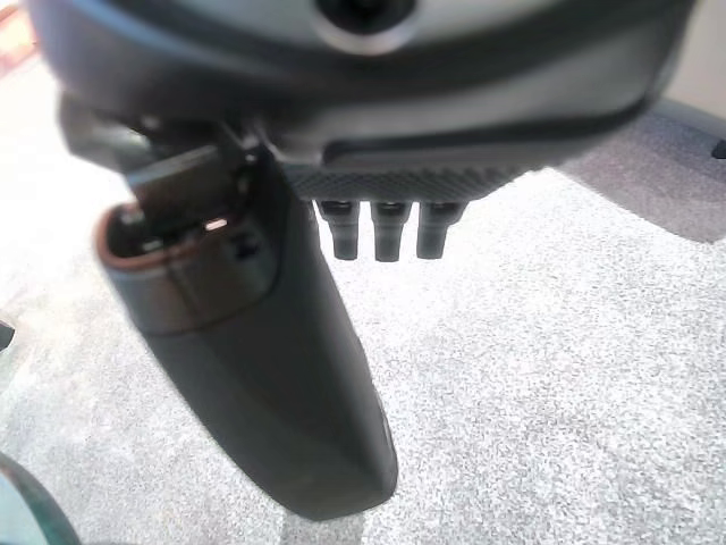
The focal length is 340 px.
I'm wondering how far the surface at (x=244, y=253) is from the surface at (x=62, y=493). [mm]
766 millimeters
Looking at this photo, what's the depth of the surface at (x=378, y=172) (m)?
0.066 meters
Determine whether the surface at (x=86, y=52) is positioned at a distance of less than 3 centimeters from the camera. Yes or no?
No
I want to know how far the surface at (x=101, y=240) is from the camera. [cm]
6.3 centimeters
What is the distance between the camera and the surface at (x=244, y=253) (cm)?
6.4 centimeters
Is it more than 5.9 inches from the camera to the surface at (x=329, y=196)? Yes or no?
No
